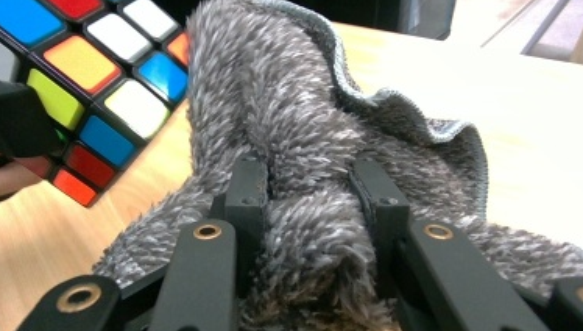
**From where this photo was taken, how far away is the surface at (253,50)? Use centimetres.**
Roughly 11 centimetres.

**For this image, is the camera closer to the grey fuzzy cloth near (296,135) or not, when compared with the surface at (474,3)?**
yep

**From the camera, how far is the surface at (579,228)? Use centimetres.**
24 centimetres, roughly.

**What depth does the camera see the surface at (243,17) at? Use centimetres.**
12 centimetres from the camera.

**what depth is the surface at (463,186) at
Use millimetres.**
Around 121 millimetres.

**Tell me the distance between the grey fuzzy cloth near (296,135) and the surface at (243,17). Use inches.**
Straight line: 2 inches.

